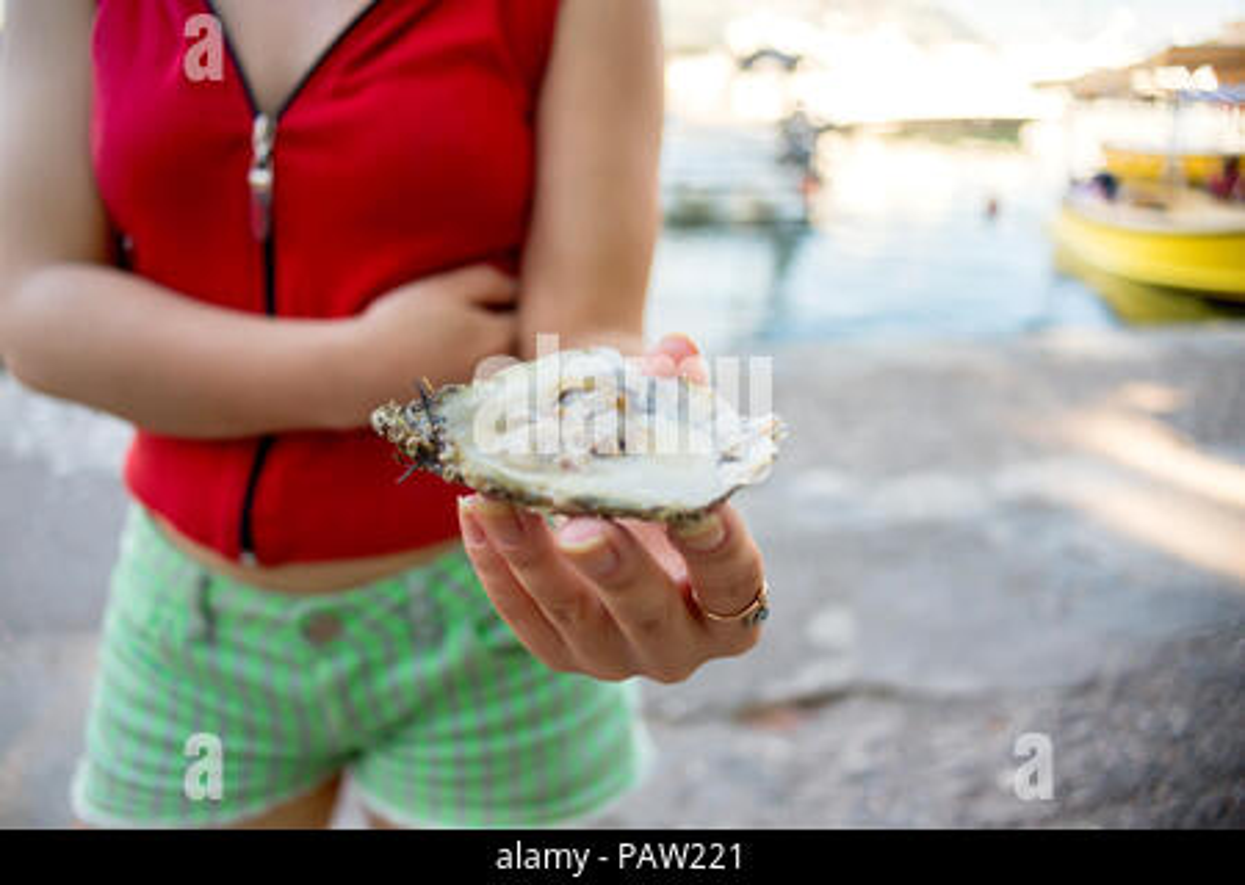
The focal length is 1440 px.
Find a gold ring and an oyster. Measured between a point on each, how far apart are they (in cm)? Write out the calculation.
Gold ring: pixel (745, 612), depth ≈ 39.6 cm
Oyster: pixel (587, 438), depth ≈ 40.0 cm
Gap across the image ≈ 6.5 cm
Depth gap = 40.0 − 39.6 = 0.4 cm
Distance = √(gap across the image² + depth gap²) = √(6.5² + 0.4²) = 6.5 cm
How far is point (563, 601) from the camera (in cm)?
39.7
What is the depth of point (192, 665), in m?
0.535
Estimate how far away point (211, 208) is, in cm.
49.2
